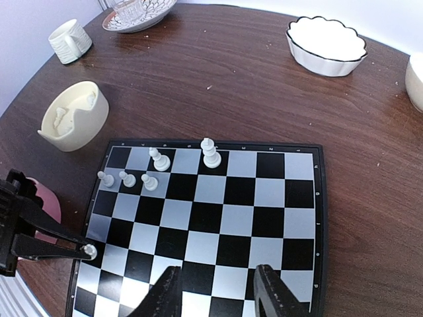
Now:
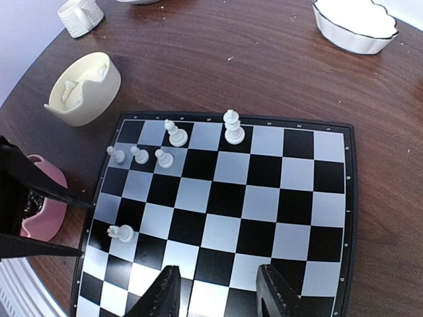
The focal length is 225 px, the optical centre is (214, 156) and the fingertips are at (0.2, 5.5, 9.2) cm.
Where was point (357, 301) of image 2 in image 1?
[333, 305]
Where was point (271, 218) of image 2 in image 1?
[247, 232]
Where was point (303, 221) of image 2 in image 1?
[276, 234]
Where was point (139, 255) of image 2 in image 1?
[129, 269]
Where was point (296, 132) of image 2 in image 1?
[268, 155]
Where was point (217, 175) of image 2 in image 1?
[197, 196]
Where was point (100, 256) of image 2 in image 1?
[92, 272]
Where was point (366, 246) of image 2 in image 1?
[338, 254]
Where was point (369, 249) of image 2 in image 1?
[341, 258]
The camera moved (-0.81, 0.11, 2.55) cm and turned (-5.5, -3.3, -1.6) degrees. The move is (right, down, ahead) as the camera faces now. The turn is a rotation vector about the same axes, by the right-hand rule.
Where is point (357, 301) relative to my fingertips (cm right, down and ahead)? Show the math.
Match in image 1: (333, 305)
Lens distortion: too large to triangulate
Depth ≈ 15.3 cm
Right of the camera ≈ 13.6 cm
Down from the camera ≈ 13.9 cm
Offset = (right, down, depth) - fingertips = (13.6, 13.9, 15.3) - (0.2, 5.5, 9.2) = (13.4, 8.4, 6.1) cm
If I closed now, would that point be between the fingertips? no
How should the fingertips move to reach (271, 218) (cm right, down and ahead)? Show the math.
Match in image 1: (247, 232)
Lens distortion: too large to triangulate
Depth ≈ 18.9 cm
Right of the camera ≈ 5.0 cm
Down from the camera ≈ 5.4 cm
Offset = (right, down, depth) - fingertips = (5.0, 5.4, 18.9) - (0.2, 5.5, 9.2) = (4.8, -0.1, 9.7) cm
If I closed now, would that point be between the fingertips? no
